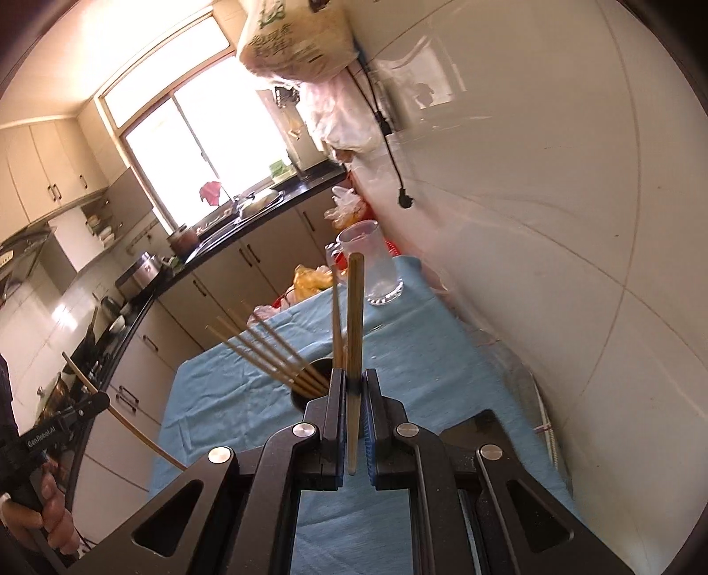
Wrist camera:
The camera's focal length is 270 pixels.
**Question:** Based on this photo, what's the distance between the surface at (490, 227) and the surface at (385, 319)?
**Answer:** A straight line from the surface at (490, 227) to the surface at (385, 319) would be 0.252 m long.

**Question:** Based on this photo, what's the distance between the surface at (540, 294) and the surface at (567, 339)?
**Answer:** A straight line from the surface at (540, 294) to the surface at (567, 339) would be 0.078 m long.

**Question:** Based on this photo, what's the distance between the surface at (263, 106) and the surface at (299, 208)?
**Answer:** A straight line from the surface at (263, 106) to the surface at (299, 208) would be 0.964 m long.

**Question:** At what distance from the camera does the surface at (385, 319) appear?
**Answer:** In camera coordinates, the surface at (385, 319) has a depth of 0.503 m.

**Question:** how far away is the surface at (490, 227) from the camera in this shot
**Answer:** The image puts the surface at (490, 227) at a depth of 0.384 m.

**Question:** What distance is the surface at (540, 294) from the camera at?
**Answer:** In this image, the depth of the surface at (540, 294) is roughly 0.325 m.

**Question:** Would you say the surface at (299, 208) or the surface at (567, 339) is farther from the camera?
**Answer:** For the surface at (299, 208) versus the surface at (567, 339), the deeper object is the surface at (299, 208).

